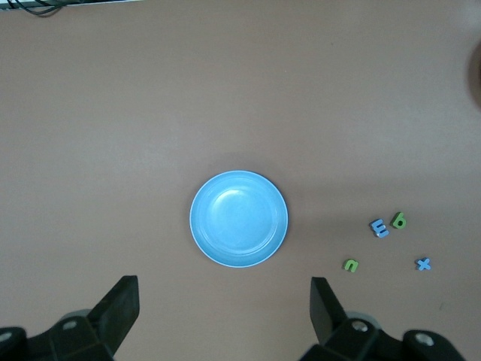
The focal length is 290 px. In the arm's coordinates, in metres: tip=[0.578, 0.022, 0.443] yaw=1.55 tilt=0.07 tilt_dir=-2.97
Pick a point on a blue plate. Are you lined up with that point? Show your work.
Blue plate: pixel (239, 210)
Spot straight below the gripper: (241, 209)
Gap right in the picture: about -0.004 m
Gap up in the picture: about -0.003 m
Picture right, in the arm's axes = (cos(yaw), sin(yaw)) = (cos(1.55), sin(1.55)) = (0.021, 1.000)
Picture up, in the arm's axes = (-sin(yaw), cos(yaw)) = (-1.000, 0.021)
Move = gap right * picture right + gap up * picture up = -0.004 * (0.021, 1.000) + (-0.003) * (-1.000, 0.021) = (0.003, -0.004) m
Target = tip + move = (0.578, 0.022) + (0.003, -0.004) = (0.581, 0.018) m
Distance to move = sqrt(0.003^2 + (-0.004)^2) = 0.005 m
Lined up (within 0.02 m)? 0.005 < 0.02, so yes
